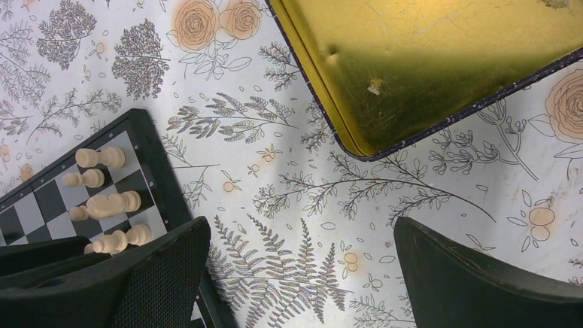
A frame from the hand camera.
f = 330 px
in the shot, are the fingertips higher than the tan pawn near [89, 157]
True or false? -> False.
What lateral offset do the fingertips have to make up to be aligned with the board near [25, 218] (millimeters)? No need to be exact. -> About 265 mm left.
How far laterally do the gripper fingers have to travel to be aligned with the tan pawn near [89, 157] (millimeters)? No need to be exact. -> Should be 155 mm left.
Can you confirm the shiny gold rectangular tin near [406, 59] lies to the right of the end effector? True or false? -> true
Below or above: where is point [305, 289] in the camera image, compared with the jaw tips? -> Point [305, 289] appears below the jaw tips in the camera image.
